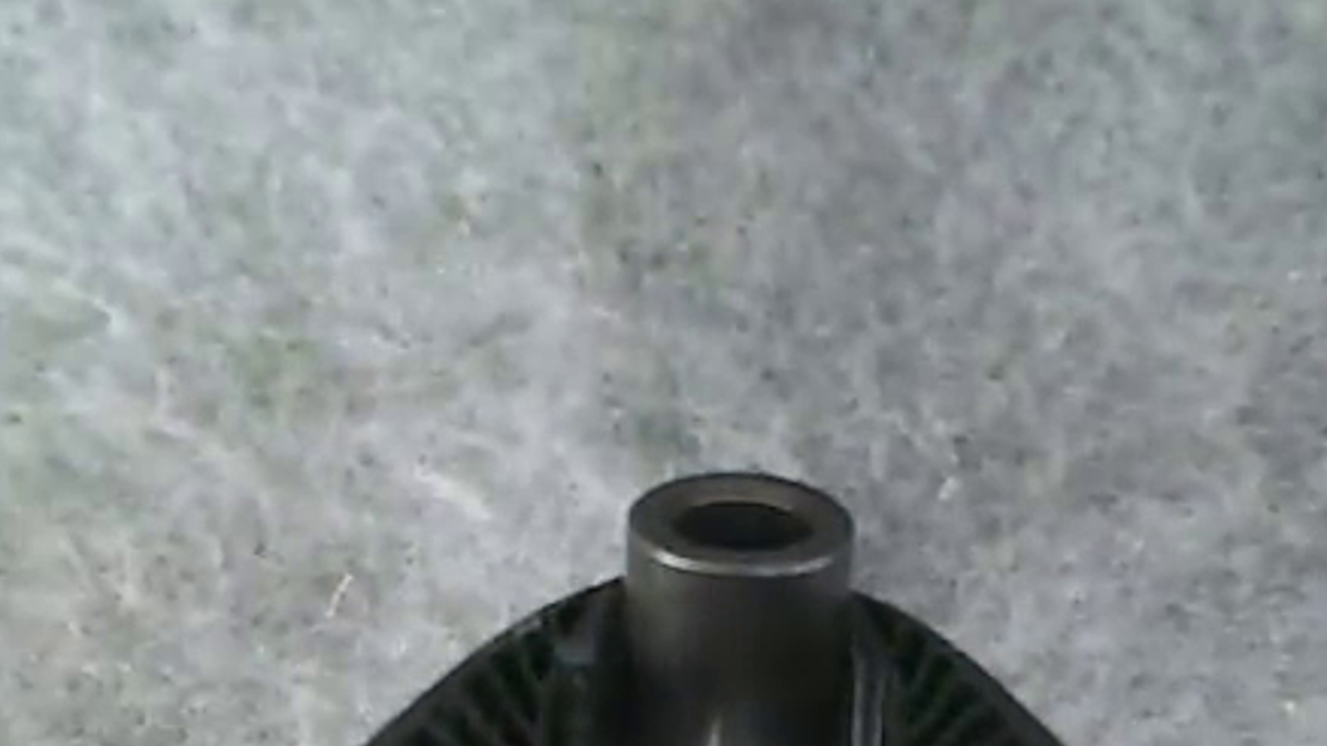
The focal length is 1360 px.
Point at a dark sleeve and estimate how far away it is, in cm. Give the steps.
Pixel: (731, 729)
Endpoints: (618, 700), (851, 706)
Size in the image = sqrt((851 - 618)**2 + (706 - 700)**2) = 233 px
Real size ~ 2.0 cm
Distance = focal length * real size / size in the image = 1360 * 2.0 / 233 = 11.7 cm
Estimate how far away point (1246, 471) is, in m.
0.132
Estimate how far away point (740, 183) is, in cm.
12.6
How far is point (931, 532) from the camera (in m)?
0.135
